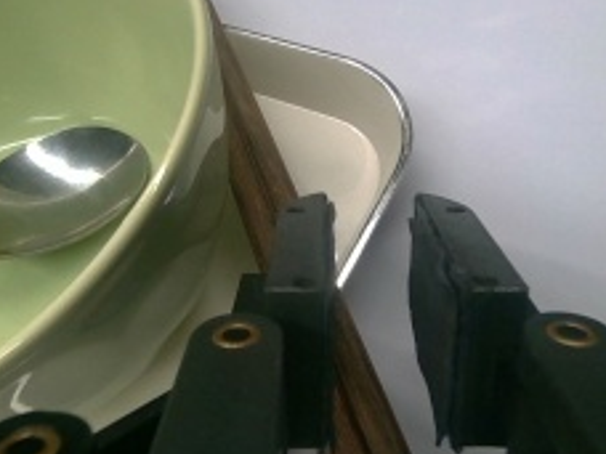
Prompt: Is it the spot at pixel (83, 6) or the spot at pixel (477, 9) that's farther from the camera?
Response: the spot at pixel (477, 9)

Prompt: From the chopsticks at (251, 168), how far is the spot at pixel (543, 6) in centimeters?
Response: 11.2 cm

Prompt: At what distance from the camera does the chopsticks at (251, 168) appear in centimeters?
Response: 13.9 cm

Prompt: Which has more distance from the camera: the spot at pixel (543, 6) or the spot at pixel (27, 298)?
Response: the spot at pixel (543, 6)

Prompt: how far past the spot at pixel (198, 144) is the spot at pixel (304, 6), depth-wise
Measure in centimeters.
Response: 10.8 cm

